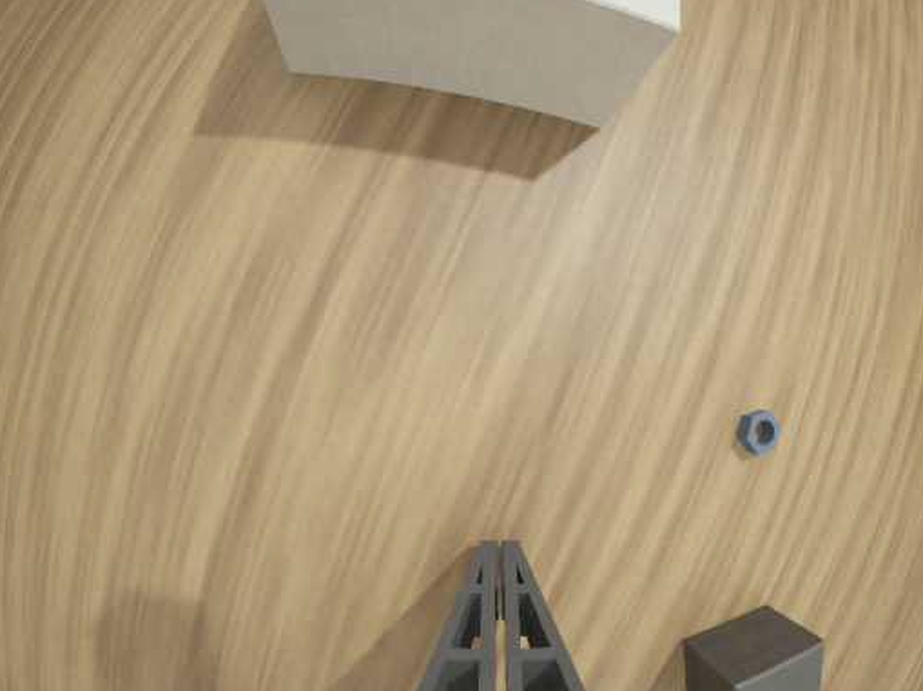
Query: Tell me if the tool tip is pointed at the spot at (724, 441) with no more than 1.7 inches of miss.
a: Yes b: No
Result: b
Query: If I want the fingers aimed exactly at the nut, how do I shift them without going forward?
a: left: 3.5 inches, then up: 0.9 inches b: left: 3.5 inches, then down: 0.9 inches c: right: 3.5 inches, then up: 0.9 inches d: right: 3.5 inches, then down: 0.9 inches
Result: c
Query: With respect to the gripper, is the block at (753, 682) located on the left or on the right?
a: left b: right
Result: b
Query: How far past the fingertips, in the pointing direction, is the nut?
a: 1.1 inches b: 0.7 inches
Result: a
